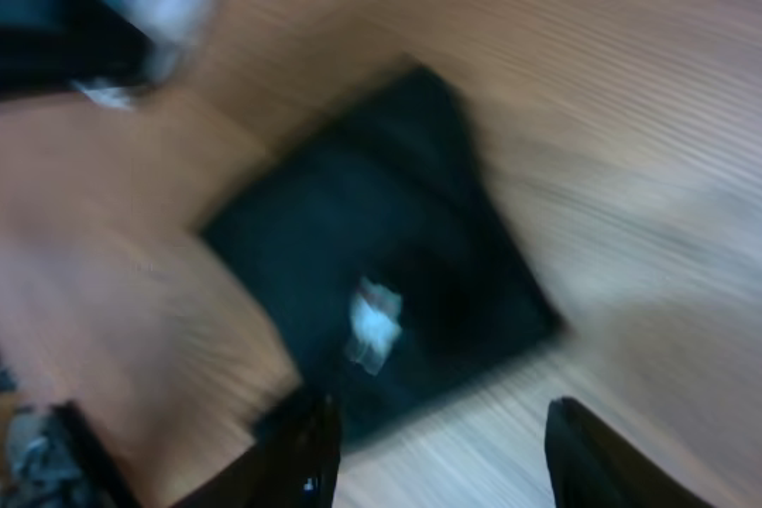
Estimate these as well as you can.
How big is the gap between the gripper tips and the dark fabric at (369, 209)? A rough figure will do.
9 in

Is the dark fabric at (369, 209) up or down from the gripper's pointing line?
down

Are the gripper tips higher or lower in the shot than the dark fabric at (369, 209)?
lower

